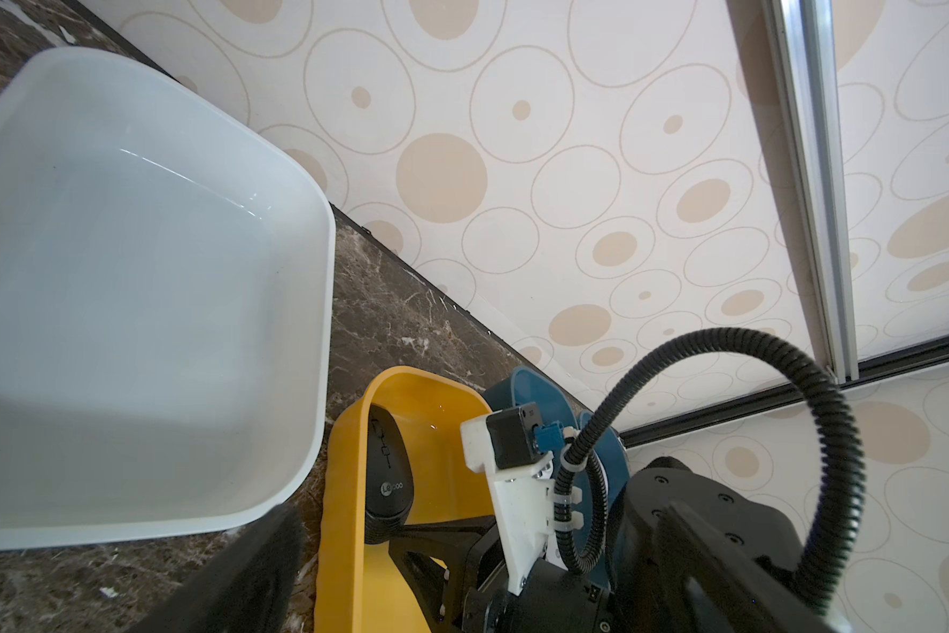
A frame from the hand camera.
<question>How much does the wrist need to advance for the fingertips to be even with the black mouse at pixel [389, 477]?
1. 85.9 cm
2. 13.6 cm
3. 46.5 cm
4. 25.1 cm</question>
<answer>2</answer>
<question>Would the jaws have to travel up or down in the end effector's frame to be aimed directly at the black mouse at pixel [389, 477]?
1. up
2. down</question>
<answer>2</answer>
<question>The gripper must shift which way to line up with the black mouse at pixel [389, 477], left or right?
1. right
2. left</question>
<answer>2</answer>
